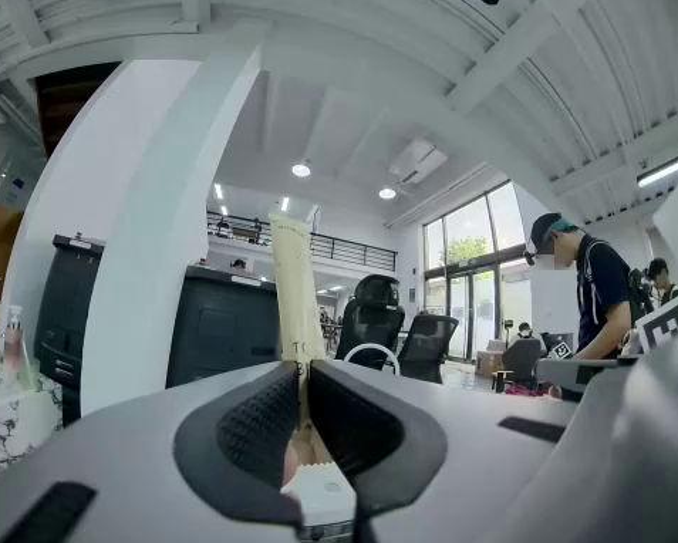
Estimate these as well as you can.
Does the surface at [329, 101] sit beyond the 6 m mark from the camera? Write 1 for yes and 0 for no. 0
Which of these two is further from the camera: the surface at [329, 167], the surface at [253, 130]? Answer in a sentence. Of the surface at [329, 167] and the surface at [253, 130], the one sitting further away is the surface at [329, 167].
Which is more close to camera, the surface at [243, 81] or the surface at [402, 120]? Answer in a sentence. In the depth comparison of the surface at [243, 81] and the surface at [402, 120], the closer one is the surface at [243, 81].
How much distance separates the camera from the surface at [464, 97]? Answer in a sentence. Relative to the camera, the surface at [464, 97] sits at a depth of 1.19 m.
